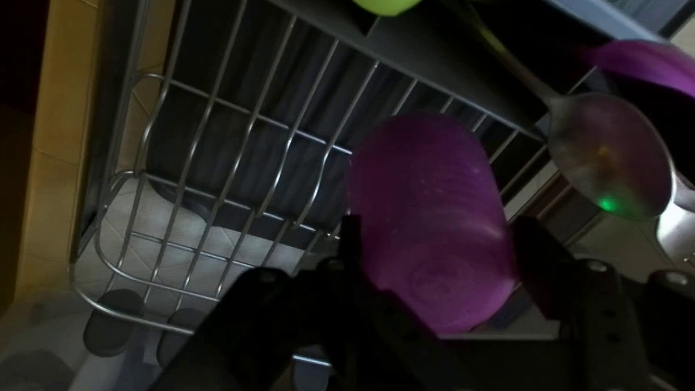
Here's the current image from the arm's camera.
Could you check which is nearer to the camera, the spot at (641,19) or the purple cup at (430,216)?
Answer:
The purple cup at (430,216) is nearer the lens.
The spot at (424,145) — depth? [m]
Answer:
0.169 m from the camera.
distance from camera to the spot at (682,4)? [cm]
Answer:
The spot at (682,4) sits about 26.5 cm away.
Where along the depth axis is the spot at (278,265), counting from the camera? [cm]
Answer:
42.5 cm.
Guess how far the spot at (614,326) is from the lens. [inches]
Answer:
Estimated at 3.5 in.
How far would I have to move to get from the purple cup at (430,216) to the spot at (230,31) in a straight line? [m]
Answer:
Looks like 0.207 m.
